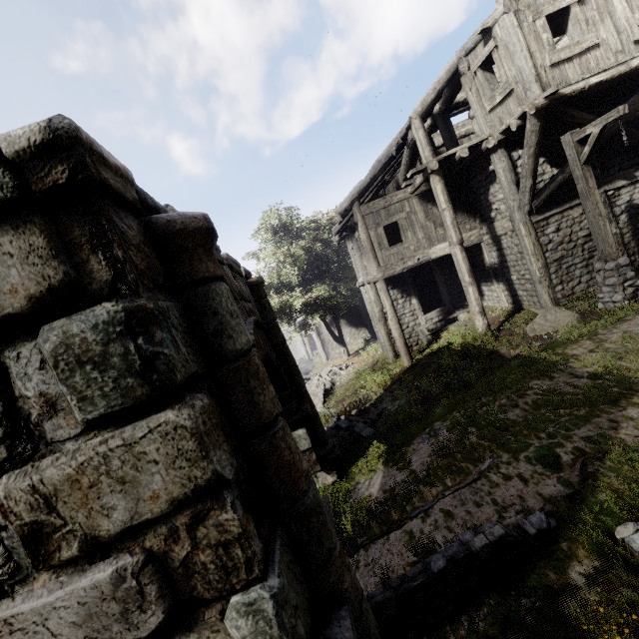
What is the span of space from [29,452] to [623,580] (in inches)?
216

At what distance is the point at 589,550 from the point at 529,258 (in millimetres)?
9609

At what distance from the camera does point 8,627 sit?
174 centimetres

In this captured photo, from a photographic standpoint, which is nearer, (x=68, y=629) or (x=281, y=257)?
(x=68, y=629)

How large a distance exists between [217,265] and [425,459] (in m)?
5.91

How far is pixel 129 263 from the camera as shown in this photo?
180 cm

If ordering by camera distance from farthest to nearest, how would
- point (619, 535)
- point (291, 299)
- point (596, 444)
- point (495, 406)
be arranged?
point (291, 299)
point (495, 406)
point (596, 444)
point (619, 535)

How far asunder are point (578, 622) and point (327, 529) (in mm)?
2887

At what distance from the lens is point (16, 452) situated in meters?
1.76

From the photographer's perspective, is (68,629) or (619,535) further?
(619,535)

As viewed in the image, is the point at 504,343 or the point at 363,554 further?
the point at 504,343

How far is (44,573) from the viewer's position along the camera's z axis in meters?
1.81

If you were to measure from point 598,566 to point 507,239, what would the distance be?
10827 millimetres

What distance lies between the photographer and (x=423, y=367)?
12227 mm

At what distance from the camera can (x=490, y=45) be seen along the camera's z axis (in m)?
9.23

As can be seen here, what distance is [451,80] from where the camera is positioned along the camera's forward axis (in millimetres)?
11297

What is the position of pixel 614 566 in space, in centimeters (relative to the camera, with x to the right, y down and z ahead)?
(309, 259, 335)

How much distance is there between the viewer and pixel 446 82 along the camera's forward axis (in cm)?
1068

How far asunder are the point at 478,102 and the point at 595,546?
1219cm

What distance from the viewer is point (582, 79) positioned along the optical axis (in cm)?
838

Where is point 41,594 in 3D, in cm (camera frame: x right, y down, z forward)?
(-154, 153, 177)

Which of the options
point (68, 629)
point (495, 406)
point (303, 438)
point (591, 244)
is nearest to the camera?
point (68, 629)

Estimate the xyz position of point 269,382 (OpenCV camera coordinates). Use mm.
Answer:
(-435, 547, 2758)
